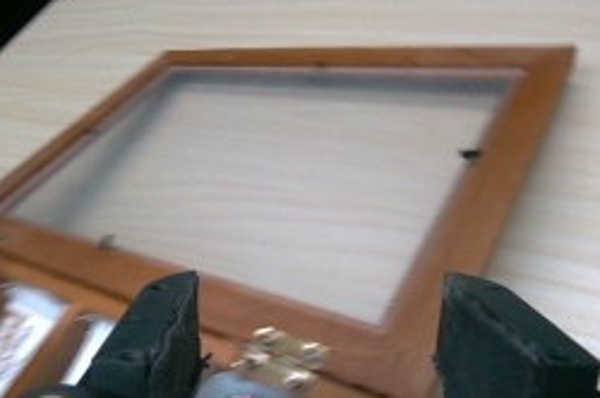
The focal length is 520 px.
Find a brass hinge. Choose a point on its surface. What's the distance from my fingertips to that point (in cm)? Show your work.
Where the fingertips would meet: at (316, 305), depth ≈ 11.2 cm
Brass hinge: at (282, 360), depth ≈ 15.1 cm
Forward = object depth - fingertip depth = 15.1 - 11.2 = 3.9 cm
Right of the fingertips ≈ -0.7 cm
Down from the fingertips ≈ 1.8 cm
Distance = √(forward² + right² + down²) = √(3.9² + (-0.7)² + 1.8²) = 4.4 cm
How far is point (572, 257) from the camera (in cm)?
19.3
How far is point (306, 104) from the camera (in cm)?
29.9
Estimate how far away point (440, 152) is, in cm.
24.4
